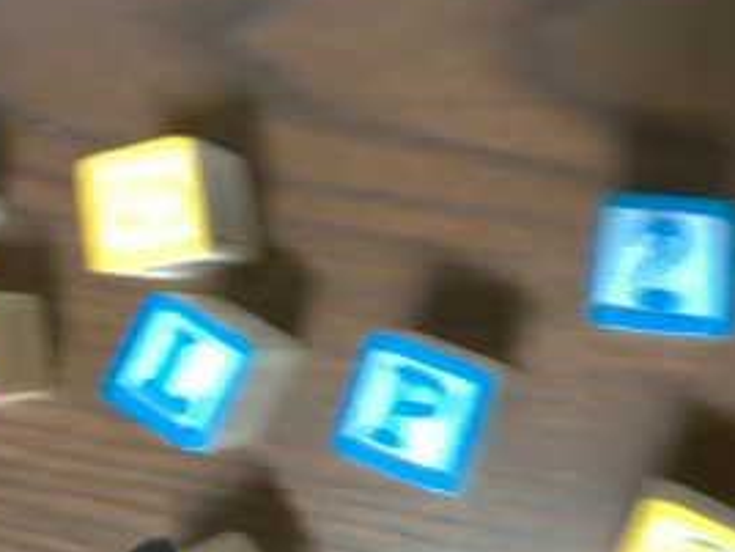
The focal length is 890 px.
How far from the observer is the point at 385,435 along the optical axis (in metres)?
0.205

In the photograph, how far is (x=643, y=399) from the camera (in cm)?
21.6

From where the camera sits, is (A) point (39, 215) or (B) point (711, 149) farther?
(A) point (39, 215)

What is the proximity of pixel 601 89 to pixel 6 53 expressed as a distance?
0.590 ft

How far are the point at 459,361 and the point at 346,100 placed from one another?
0.283 feet

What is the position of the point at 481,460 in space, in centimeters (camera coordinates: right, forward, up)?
(3.0, 22.9, -4.7)

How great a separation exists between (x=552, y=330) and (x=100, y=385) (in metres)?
0.131

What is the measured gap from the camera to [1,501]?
273mm

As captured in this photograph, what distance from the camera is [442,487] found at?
0.200 m

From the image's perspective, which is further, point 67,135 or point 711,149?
point 67,135

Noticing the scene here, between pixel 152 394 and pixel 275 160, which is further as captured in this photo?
pixel 275 160

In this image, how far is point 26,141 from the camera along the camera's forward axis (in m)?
0.279

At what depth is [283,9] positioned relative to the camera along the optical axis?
25.6 centimetres

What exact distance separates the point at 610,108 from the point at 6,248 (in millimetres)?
180

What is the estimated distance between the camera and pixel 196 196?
0.226m

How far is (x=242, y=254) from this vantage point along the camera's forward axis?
24.3 cm

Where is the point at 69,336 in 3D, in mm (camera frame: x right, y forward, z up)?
(-85, 270, -17)

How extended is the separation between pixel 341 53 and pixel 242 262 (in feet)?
0.209

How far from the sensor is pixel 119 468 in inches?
10.30

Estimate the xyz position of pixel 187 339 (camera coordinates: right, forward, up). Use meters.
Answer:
(-0.043, 0.223, -0.015)

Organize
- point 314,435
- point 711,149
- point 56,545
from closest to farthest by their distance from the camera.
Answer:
point 711,149 → point 314,435 → point 56,545

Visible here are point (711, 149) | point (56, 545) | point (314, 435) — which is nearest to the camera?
point (711, 149)

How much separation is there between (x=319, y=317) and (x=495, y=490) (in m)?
0.066
